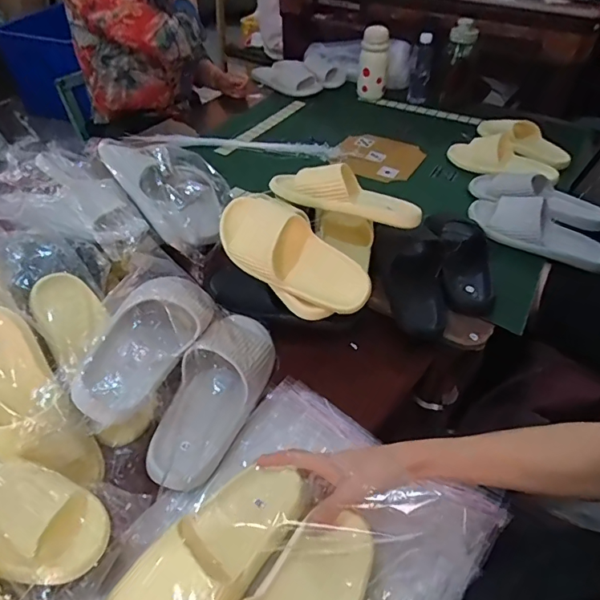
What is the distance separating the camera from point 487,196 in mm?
996

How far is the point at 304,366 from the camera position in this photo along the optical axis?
0.727m

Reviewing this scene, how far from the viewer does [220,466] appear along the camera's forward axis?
0.566 meters

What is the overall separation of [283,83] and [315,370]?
1.133m

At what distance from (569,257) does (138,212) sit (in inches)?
31.13

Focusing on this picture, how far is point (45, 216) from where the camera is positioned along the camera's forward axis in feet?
2.203

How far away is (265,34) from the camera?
205.9 cm

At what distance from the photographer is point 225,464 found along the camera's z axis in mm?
570

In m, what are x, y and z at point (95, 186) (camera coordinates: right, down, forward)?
(-0.355, -0.196, 0.792)

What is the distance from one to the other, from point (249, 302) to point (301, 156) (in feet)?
1.809

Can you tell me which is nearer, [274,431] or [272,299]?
[274,431]

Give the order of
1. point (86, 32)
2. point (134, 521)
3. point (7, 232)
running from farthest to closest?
point (86, 32), point (7, 232), point (134, 521)

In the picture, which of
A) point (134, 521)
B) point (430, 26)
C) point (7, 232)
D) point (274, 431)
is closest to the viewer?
point (134, 521)

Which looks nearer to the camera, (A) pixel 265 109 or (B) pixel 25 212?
(B) pixel 25 212

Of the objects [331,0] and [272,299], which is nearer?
[272,299]

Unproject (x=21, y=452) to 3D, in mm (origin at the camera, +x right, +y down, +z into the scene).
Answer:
(-299, 164, 492)

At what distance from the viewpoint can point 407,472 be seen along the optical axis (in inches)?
17.97

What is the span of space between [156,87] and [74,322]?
3.185 feet

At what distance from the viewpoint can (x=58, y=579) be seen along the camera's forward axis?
0.409 meters

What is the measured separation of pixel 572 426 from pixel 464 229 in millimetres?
507

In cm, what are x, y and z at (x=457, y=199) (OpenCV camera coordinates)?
(35.9, -22.9, 104.3)

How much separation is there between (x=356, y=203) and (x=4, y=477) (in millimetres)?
579

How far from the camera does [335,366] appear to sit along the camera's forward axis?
0.726 meters
